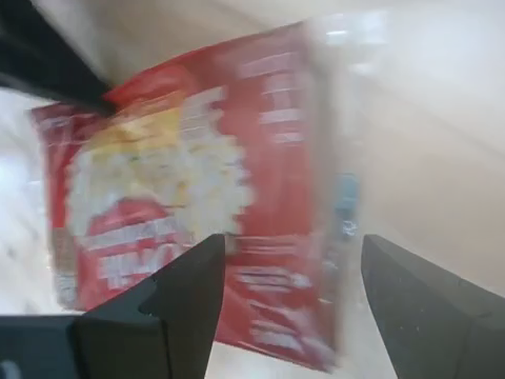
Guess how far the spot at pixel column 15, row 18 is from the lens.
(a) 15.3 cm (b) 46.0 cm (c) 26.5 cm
a
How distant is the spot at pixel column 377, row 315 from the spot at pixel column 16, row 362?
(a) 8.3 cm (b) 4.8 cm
a
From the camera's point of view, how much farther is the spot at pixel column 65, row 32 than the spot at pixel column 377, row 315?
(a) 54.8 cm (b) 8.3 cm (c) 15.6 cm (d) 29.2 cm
b
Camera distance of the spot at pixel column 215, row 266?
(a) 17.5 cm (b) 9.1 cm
b
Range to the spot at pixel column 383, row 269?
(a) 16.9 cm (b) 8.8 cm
b
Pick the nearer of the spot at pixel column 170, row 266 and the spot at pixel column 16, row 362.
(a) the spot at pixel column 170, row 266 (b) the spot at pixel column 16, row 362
b
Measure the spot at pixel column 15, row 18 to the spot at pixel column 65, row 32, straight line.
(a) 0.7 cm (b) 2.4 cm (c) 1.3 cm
b
